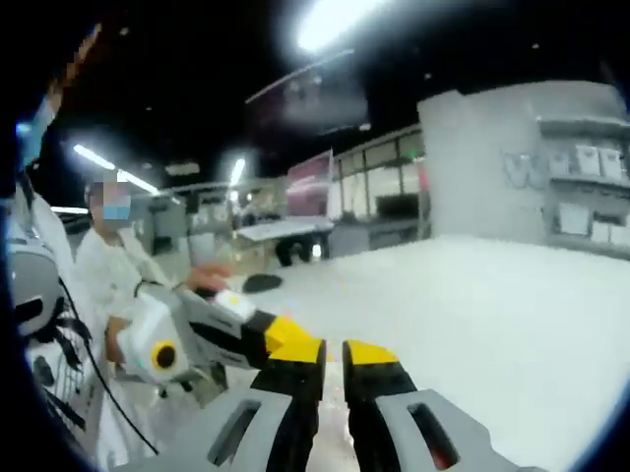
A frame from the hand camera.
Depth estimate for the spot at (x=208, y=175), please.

about 4.088 meters

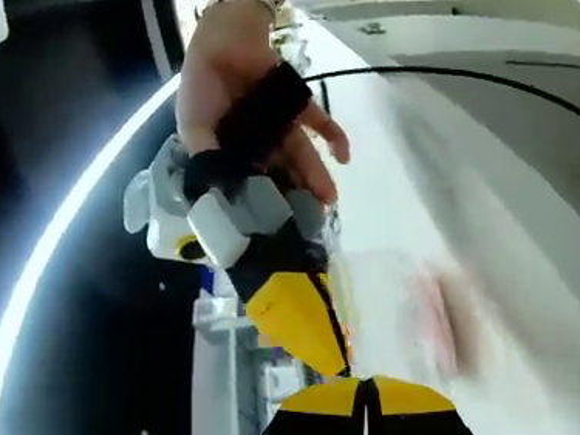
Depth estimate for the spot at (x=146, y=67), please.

about 4.113 meters

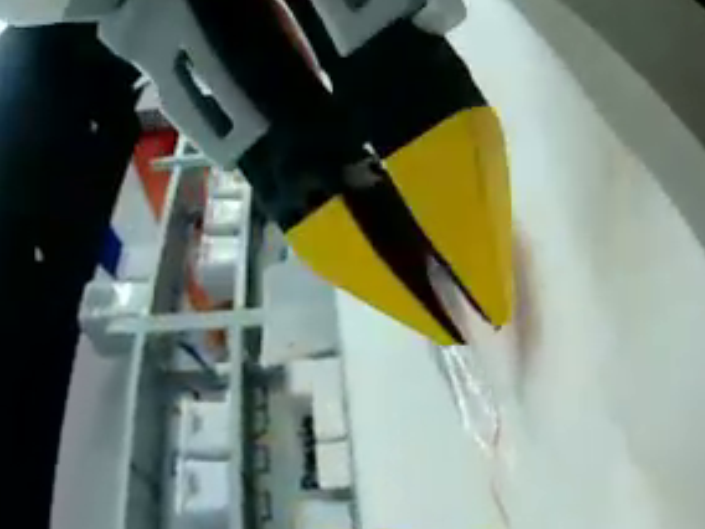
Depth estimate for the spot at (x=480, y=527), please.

about 0.248 meters

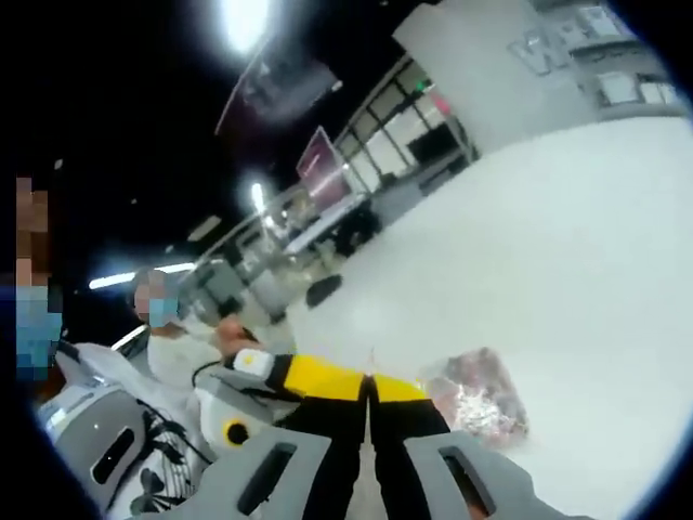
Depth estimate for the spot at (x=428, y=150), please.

about 2.782 meters

